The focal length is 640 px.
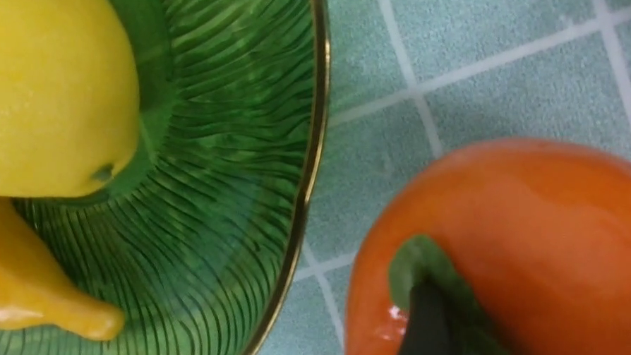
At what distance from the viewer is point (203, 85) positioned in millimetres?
203

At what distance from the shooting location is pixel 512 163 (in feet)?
0.349

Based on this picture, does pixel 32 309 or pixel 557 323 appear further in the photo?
pixel 32 309

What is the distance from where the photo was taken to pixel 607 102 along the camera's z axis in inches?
5.91

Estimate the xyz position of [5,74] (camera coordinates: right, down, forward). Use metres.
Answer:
(-0.077, -0.026, 0.166)

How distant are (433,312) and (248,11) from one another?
120mm

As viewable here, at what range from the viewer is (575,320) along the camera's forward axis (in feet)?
0.293

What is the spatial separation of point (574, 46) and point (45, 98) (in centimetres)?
13.3

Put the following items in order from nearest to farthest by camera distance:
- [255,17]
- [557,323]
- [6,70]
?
[557,323]
[6,70]
[255,17]

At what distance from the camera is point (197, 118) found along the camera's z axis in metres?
0.208

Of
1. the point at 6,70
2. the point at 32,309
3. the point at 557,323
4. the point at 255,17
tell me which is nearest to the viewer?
the point at 557,323

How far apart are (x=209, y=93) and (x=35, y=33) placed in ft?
0.172

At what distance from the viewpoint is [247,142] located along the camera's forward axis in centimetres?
19.9

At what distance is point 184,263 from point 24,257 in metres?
0.057

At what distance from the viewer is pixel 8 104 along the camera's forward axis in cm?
16.7

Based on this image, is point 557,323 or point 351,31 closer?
point 557,323

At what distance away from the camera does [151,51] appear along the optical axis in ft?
0.692

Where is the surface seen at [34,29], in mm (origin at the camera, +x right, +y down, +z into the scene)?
(-71, -38, 168)

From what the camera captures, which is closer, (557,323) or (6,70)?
(557,323)

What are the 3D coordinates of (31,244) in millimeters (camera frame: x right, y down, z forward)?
(-100, 24, 233)

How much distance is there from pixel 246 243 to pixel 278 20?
0.068 metres

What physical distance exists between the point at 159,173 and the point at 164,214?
0.014 meters

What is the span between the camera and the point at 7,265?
8.80 inches
